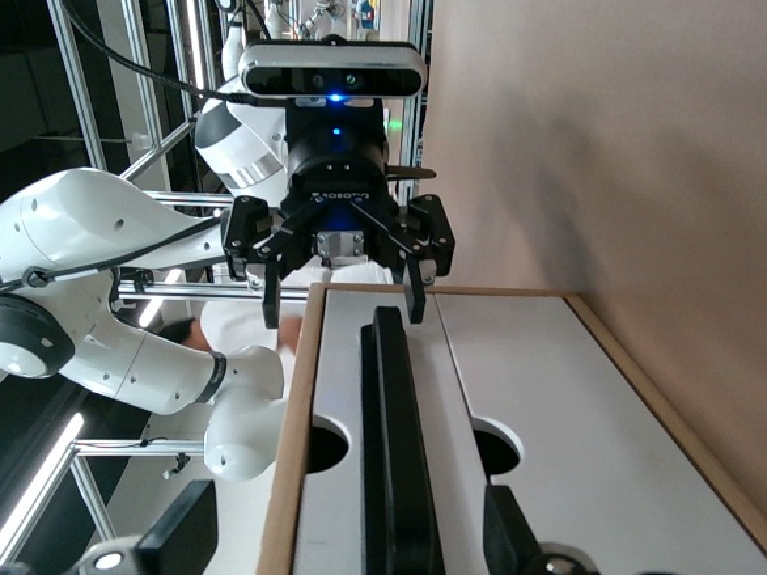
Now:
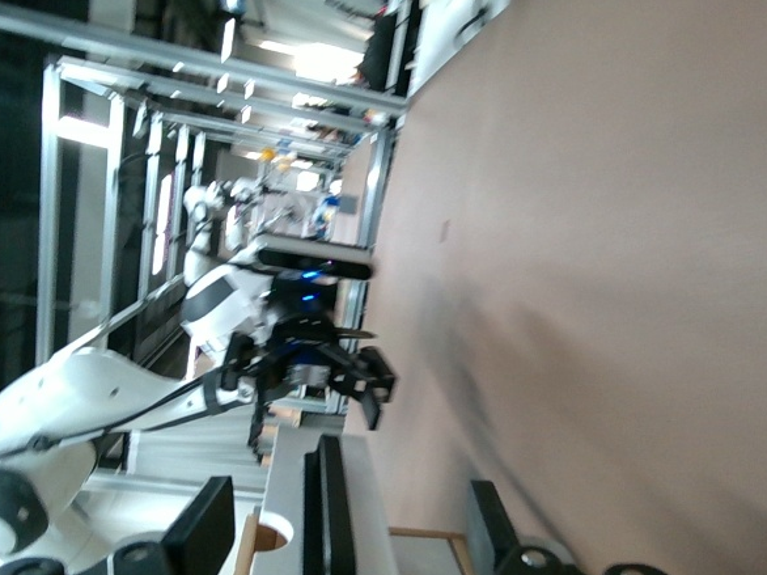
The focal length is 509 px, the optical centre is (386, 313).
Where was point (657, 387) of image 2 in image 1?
out of view
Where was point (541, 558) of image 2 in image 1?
on the gripper
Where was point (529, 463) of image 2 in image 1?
[758, 87]
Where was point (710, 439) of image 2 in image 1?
out of view
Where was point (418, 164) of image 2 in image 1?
out of view
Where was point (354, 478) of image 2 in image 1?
moved
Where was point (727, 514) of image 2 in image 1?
out of view
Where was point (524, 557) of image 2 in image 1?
on the gripper
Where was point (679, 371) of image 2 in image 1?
out of view
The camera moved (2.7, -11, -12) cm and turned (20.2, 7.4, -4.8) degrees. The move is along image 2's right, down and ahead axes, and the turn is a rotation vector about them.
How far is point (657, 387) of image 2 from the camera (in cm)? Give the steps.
Same point in image 1: out of view, so can't triangulate
Depth by eye ≈ 24.9 cm
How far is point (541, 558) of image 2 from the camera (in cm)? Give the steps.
Same point in image 1: it moves with the camera, so can't triangulate
Depth by eye ≈ 10.8 cm
